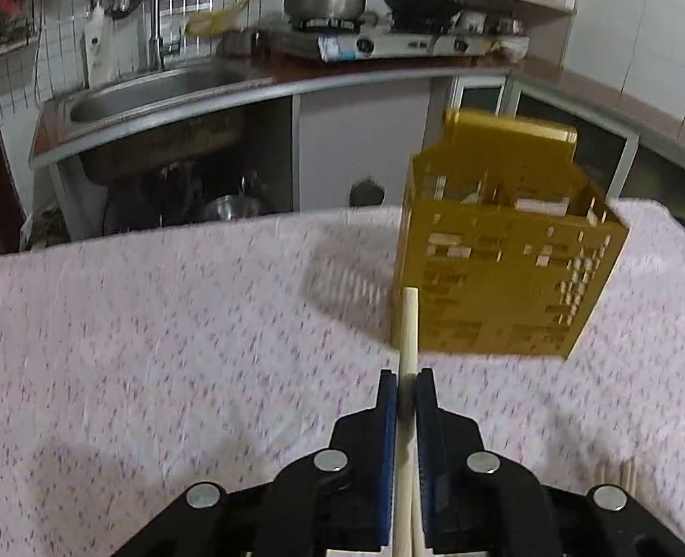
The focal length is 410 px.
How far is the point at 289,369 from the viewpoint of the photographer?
0.294m

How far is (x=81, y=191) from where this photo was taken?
2.733 ft

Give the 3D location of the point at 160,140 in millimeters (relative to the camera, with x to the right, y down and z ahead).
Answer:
(-423, -309, 829)

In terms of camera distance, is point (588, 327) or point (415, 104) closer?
point (588, 327)

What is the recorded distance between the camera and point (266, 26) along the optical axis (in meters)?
1.139

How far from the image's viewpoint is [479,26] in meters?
1.592

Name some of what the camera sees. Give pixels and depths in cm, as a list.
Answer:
- yellow utensil holder [505, 271]: 25.4 cm

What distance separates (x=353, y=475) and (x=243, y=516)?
0.076 feet

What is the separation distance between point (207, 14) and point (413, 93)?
28.88 inches

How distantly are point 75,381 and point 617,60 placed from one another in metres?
2.102

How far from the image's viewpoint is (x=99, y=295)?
0.345 m

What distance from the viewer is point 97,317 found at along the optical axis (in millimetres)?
322

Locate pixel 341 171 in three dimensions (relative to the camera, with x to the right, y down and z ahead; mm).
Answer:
(-7, -320, 1208)

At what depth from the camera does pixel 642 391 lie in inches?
10.48

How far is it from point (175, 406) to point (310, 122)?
2.981 feet

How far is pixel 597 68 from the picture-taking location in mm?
1456

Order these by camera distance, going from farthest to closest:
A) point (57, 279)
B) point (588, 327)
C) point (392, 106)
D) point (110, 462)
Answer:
point (392, 106)
point (57, 279)
point (588, 327)
point (110, 462)
